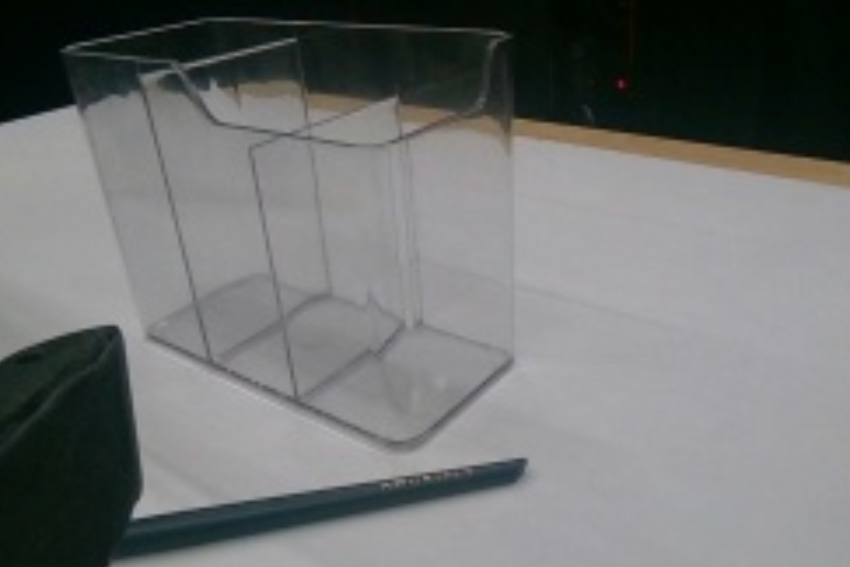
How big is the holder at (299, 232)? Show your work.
True size ≈ 12.3 cm
Edges: (290, 22), (290, 400)
Apparent size = 400 - 22 = 378 px
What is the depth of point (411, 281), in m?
0.189
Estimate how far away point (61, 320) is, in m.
0.294
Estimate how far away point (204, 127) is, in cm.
20.1
